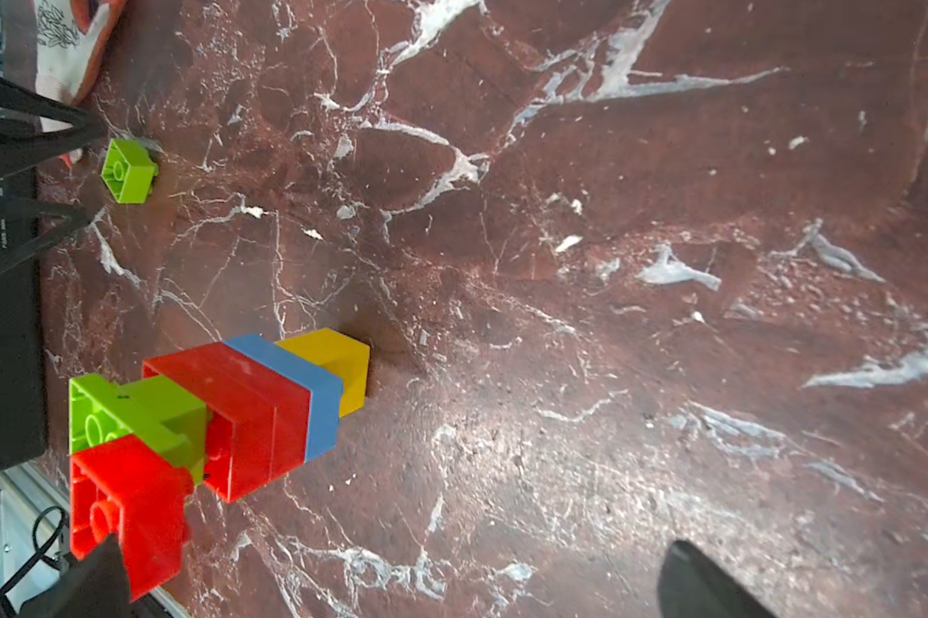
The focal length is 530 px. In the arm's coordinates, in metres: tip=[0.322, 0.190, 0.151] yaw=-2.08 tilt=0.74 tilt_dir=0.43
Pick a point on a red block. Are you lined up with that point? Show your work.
Red block: at (235, 404)
Going straight down, the gripper lands at: (610, 386)
Gap right in the image ~ -0.113 m
Gap up in the image ~ -0.006 m
Image right, in the arm's axes = (cos(yaw), sin(yaw)) = (cos(-2.08), sin(-2.08)) = (-0.487, -0.873)
Image up, in the arm's axes = (-sin(yaw), cos(yaw)) = (0.873, -0.487)
Move = gap right * image right + gap up * image up = -0.113 * (-0.487, -0.873) + (-0.006) * (0.873, -0.487) = (0.050, 0.102) m
Target = tip + move = (0.322, 0.190) + (0.050, 0.102) = (0.372, 0.292) m
Length of the move = sqrt(0.050**2 + 0.102**2) = 0.114 m
Lined up (within 0.02 m)? 0.114 >= 0.02, so no
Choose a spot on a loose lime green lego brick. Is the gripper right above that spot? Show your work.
Loose lime green lego brick: at (129, 170)
Going straight down, the gripper lands at: (610, 386)
Gap right in the image ~ -0.319 m
Gap up in the image ~ 0.096 m
Image right, in the arm's axes = (cos(yaw), sin(yaw)) = (cos(-2.08), sin(-2.08)) = (-0.487, -0.873)
Image up, in the arm's axes = (-sin(yaw), cos(yaw)) = (0.873, -0.487)
Move = gap right * image right + gap up * image up = -0.319 * (-0.487, -0.873) + 0.096 * (0.873, -0.487) = (0.239, 0.232) m
Target = tip + move = (0.322, 0.190) + (0.239, 0.232) = (0.561, 0.422) m
Length of the move = sqrt(0.239**2 + 0.232**2) = 0.333 m
Lined up (within 0.02 m)? 0.333 >= 0.02, so no
